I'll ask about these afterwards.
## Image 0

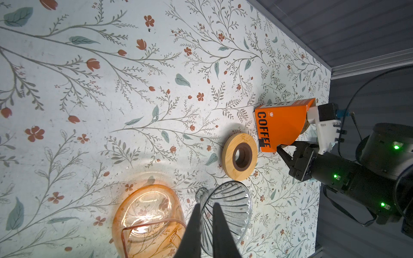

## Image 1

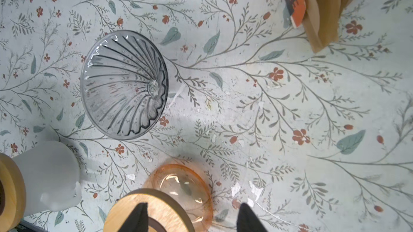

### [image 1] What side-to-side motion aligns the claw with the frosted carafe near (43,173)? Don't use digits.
Eight inches left.

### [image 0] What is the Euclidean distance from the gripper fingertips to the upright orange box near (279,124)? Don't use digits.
Eleven inches.

